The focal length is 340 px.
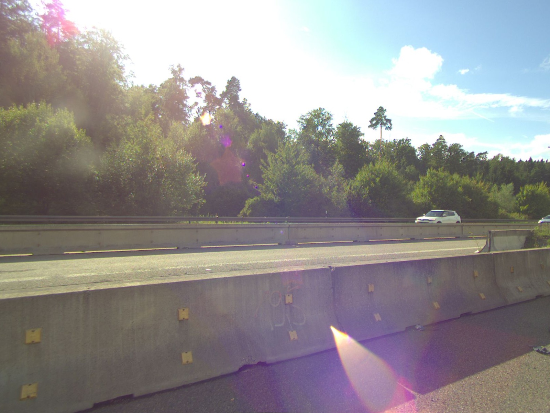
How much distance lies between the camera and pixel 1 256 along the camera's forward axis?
839 centimetres

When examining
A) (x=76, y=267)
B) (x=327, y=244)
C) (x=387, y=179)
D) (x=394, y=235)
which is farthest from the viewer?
(x=387, y=179)

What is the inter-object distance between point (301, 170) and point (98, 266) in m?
26.0

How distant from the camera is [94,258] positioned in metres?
8.17

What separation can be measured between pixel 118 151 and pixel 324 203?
18.9 meters

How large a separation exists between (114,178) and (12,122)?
6.39m

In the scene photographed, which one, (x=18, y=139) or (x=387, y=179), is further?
(x=387, y=179)

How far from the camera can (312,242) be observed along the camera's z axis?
13167 mm

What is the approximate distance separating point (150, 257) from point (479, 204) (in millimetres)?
49657

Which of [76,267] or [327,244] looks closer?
[76,267]

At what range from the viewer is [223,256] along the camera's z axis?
348 inches

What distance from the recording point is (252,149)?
180 feet

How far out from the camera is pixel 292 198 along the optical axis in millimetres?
31295

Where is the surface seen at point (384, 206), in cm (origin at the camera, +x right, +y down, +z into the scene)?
(1221, 1, 3809)

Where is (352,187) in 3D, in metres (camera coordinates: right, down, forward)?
(8.25, -1.92, 36.01)

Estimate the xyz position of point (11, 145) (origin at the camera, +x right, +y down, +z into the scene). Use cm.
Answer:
(-1526, -341, 1943)

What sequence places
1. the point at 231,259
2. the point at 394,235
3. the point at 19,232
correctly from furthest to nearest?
1. the point at 394,235
2. the point at 19,232
3. the point at 231,259

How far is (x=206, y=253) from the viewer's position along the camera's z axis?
943 cm

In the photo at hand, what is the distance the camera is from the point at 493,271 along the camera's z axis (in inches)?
223

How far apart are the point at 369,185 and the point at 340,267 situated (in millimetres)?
31728

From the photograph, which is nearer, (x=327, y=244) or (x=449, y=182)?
(x=327, y=244)

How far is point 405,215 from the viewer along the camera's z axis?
3484 cm

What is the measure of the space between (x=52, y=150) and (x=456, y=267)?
76.1 feet
